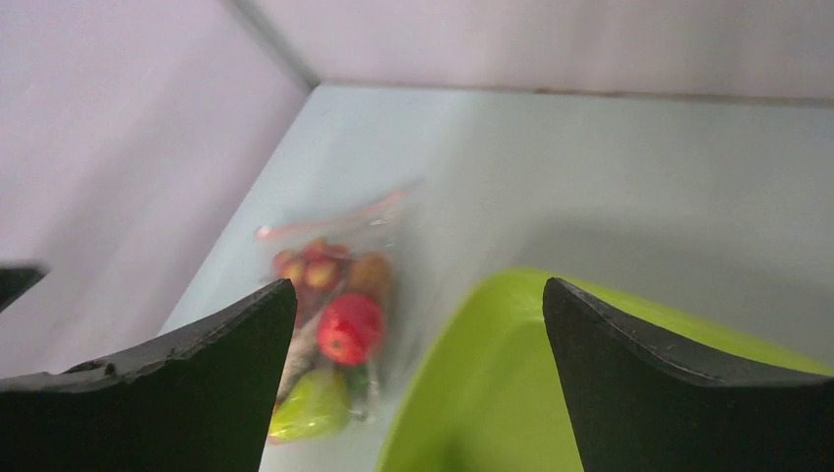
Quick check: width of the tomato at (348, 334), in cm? 6.8
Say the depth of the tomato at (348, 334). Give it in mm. 452
